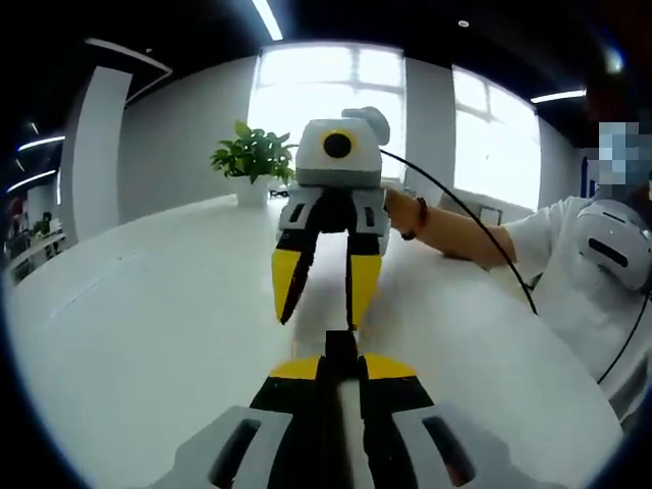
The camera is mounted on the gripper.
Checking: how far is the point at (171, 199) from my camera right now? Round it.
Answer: Approximately 209 centimetres.
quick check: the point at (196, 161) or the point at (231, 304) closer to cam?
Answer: The point at (231, 304).
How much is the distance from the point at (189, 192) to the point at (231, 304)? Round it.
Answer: Approximately 264 centimetres.
